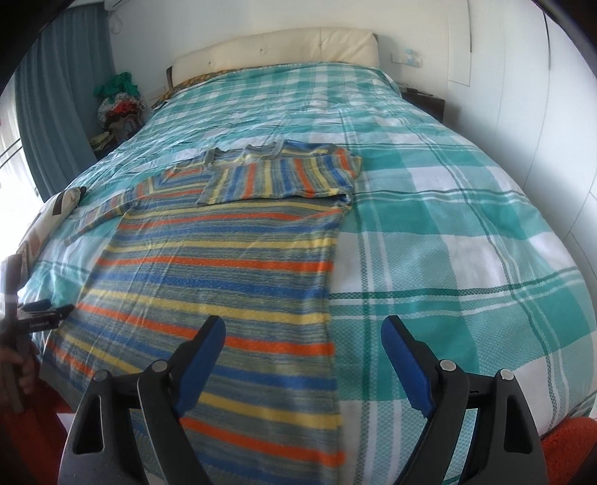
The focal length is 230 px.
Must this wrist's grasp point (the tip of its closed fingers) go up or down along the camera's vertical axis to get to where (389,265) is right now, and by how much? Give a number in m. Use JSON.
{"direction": "up", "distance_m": 0.027}

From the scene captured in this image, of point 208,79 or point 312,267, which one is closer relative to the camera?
point 312,267

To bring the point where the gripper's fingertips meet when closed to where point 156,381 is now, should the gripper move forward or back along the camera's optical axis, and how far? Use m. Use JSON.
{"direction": "back", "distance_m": 0.071}

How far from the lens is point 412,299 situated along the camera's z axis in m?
0.176

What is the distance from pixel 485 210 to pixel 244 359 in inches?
13.08

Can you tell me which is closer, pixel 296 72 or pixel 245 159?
pixel 245 159

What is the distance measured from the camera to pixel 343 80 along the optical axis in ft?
3.349

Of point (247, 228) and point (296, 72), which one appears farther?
point (296, 72)

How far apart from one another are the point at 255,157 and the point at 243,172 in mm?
48

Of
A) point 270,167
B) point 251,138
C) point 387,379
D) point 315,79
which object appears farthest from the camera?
point 315,79

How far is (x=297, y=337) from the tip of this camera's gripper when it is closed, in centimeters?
4.2

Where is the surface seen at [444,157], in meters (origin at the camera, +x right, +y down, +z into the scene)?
(0.258, -0.180, 0.332)

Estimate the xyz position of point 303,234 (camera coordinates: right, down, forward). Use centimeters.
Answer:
(0.1, -2.2, 23.4)

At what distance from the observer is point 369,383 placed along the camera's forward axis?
0.134 m

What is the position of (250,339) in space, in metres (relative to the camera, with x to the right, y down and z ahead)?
(-0.039, 0.064, 0.165)

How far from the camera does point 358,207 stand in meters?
0.265

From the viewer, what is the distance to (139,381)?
0.183 ft

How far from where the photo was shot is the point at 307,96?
0.902 m

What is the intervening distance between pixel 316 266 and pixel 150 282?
179 mm

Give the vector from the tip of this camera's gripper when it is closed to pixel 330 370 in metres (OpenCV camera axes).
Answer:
(0.019, 0.043, 0.015)

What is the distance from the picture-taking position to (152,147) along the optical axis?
0.681 meters

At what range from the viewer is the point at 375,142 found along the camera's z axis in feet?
1.313

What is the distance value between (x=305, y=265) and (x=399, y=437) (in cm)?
16.2

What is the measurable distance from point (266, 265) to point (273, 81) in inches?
54.99

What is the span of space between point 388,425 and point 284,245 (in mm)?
182

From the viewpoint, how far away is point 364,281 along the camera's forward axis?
19.5cm

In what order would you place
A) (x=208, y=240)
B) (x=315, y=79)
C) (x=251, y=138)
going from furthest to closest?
1. (x=315, y=79)
2. (x=251, y=138)
3. (x=208, y=240)
